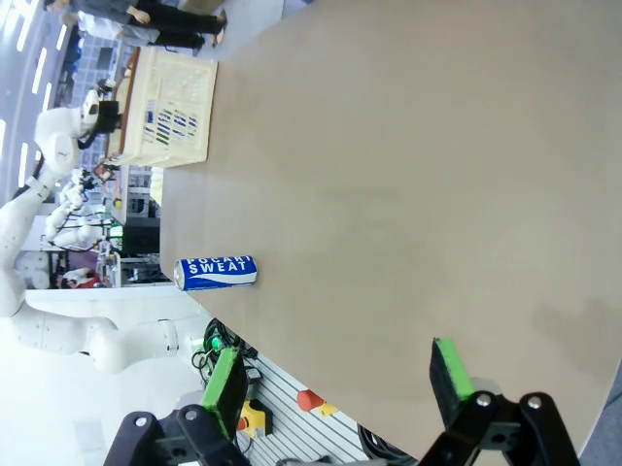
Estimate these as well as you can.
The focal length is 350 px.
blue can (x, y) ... (216,273)
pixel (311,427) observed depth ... 24.6 inches
